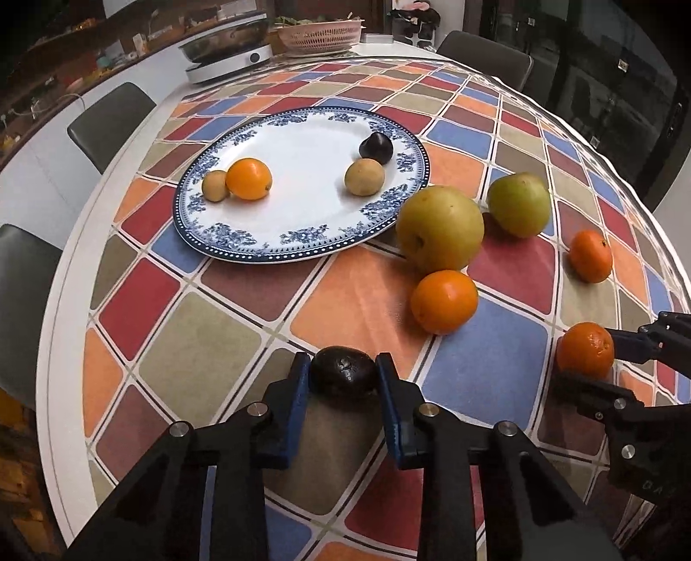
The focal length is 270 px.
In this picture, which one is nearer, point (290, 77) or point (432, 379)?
point (432, 379)

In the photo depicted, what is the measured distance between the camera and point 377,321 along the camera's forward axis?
0.455 ft

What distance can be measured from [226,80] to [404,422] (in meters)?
0.746

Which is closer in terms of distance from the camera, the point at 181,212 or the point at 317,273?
the point at 317,273

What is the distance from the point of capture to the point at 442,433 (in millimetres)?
66

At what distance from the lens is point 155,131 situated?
13.02 inches

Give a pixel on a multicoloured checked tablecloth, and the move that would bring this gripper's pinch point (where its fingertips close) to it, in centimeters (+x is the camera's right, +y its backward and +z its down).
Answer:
(242, 354), offset (-5.4, -0.3, -0.2)

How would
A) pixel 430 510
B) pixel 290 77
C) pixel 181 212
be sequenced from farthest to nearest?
1. pixel 290 77
2. pixel 181 212
3. pixel 430 510

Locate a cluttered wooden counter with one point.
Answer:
[52, 86]

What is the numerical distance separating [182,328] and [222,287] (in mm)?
37

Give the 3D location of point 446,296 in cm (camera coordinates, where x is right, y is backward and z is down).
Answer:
(4.7, -11.5, 0.1)

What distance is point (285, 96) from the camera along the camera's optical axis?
0.316 meters

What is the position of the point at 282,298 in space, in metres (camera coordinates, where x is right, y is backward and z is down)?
(-0.034, -0.149, 0.003)

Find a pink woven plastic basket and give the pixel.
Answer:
[319,36]

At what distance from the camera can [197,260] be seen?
0.547 feet

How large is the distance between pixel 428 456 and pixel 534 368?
102 millimetres

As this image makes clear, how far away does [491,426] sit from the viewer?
0.350ft

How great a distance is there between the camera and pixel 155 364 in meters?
0.131

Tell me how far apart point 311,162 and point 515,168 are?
204mm

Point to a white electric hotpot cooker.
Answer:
(227, 61)

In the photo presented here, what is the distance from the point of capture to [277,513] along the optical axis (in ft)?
0.302
